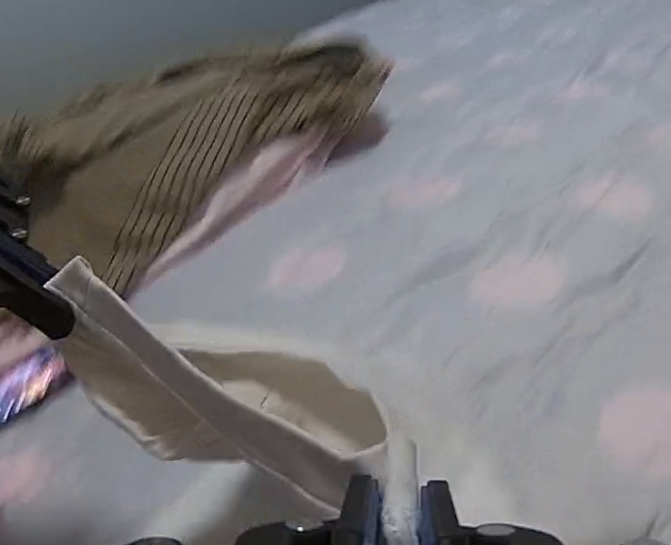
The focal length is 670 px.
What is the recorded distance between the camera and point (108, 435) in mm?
502

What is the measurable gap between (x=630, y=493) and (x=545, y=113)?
54.5cm

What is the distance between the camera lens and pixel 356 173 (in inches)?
29.26

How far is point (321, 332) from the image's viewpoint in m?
0.53

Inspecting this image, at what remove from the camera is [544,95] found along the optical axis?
0.83m

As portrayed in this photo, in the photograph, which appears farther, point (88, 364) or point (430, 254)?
point (430, 254)

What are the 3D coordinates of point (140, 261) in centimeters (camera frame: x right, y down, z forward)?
(-19.5, -1.3, 66.8)

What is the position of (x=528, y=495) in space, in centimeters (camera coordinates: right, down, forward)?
(10.9, 12.6, 36.3)

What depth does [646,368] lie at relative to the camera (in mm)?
418

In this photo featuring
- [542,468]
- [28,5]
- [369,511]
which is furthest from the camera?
[28,5]

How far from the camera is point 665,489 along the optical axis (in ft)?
1.11

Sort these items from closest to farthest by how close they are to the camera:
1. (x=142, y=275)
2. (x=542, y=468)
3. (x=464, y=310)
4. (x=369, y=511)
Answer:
(x=369, y=511), (x=542, y=468), (x=464, y=310), (x=142, y=275)

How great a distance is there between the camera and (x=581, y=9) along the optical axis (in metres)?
1.14

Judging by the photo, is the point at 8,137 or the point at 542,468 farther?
the point at 8,137

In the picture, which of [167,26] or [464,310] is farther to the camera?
[167,26]

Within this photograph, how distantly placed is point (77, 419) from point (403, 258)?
30.7 cm

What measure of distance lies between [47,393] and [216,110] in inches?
13.62

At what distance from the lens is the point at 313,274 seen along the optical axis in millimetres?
602

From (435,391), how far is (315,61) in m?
0.51

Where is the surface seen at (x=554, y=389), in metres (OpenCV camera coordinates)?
(0.142, 0.076, 0.425)

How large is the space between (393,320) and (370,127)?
386 millimetres

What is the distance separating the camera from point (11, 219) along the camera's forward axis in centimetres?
31.1

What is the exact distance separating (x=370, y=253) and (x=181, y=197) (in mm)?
211
